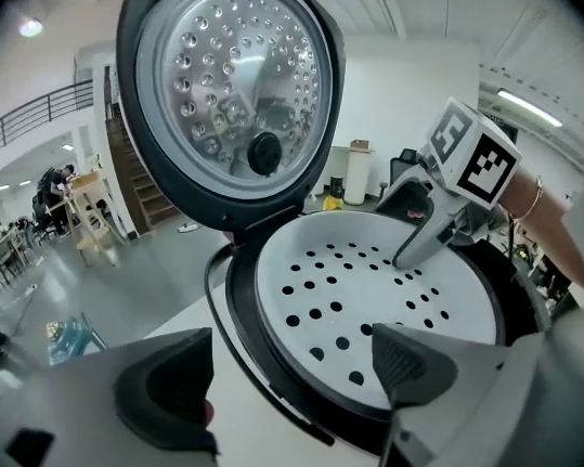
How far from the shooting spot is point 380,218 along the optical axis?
8.70 inches

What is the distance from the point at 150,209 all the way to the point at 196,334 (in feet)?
8.06

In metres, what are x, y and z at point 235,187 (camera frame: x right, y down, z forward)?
(-0.053, -0.044, 0.150)

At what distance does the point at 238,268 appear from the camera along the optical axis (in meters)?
0.15

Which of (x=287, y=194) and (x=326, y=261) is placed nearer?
(x=326, y=261)

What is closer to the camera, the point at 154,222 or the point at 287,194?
the point at 287,194

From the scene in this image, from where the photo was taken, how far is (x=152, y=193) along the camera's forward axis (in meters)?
1.84

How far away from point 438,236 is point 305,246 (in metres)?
0.15

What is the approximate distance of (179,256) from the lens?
1.26 metres

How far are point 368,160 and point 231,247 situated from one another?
2.34m

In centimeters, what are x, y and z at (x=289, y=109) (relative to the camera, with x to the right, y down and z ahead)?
(-0.3, -14.4, 16.8)

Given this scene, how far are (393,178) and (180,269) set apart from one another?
2427 mm

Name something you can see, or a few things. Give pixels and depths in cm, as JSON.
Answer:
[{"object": "steamer tray", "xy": [379, 288], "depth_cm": 13.0}]

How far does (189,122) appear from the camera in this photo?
0.315 ft

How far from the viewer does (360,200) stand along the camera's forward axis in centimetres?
224.9

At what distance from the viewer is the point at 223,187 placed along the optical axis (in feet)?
0.45

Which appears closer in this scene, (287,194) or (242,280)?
(242,280)

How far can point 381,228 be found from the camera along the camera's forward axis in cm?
21.9
